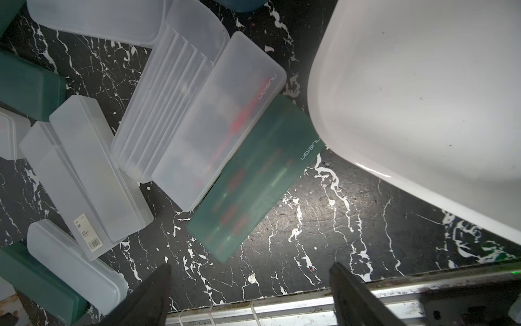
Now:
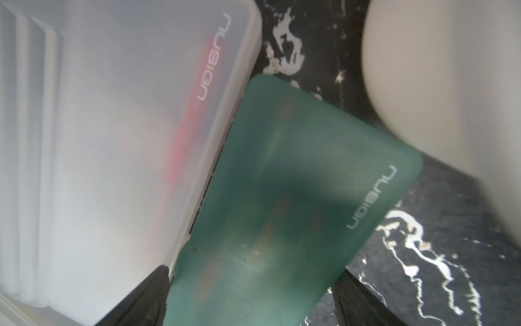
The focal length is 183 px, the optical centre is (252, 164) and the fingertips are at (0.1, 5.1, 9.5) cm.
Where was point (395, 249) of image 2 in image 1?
[325, 189]
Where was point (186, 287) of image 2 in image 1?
[227, 177]
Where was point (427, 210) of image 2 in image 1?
[342, 173]
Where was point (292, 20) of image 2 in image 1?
[298, 77]
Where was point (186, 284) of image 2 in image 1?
[228, 176]
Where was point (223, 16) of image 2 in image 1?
[274, 74]
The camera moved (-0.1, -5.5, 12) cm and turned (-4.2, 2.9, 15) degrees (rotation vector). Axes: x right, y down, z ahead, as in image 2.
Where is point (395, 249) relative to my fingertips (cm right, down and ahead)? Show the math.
Match in image 1: (325, 189)
Lens distortion: small
Without the rotation = (325, 189) rotated by (4.2, -2.9, -15) degrees = (316, 157)
Disparity in y = 157 - 249 = -92 px
Pixels from centre = 157 - 164 = -7 px
Depth = (focal length * move down - pixels from centre * move ahead) / disparity = (183 * (-5.5) - (-7) * 12) / (-92) = (-1006.5 - (-84)) / (-92) = -922.5 / (-92) = 10.0 cm
Right of the camera ≈ 7.8 cm
Down from the camera ≈ 4.4 cm
Offset = (right, down, depth) - fingertips = (7.8, 4.4, 10.0) - (0.1, 5.1, 9.5) = (7.7, -0.7, 0.5) cm
Would closing now pinch that exact spot? no
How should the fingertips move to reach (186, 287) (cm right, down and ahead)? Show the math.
Match in image 1: (227, 177)
Lens distortion: small
Without the rotation = (227, 177) rotated by (4.2, -2.9, -15) degrees = (220, 171)
Disparity in y = 171 - 287 = -116 px
Pixels from centre = 171 - 164 = 7 px
Depth = (focal length * move down - pixels from centre * move ahead) / disparity = (183 * (-5.5) - 7 * 12) / (-116) = (-1006.5 - 84) / (-116) = -1090.5 / (-116) = 9.4 cm
Right of the camera ≈ -3.4 cm
Down from the camera ≈ 5.9 cm
Offset = (right, down, depth) - fingertips = (-3.4, 5.9, 9.4) - (0.1, 5.1, 9.5) = (-3.5, 0.8, -0.1) cm
Would closing now pinch that exact spot? maybe
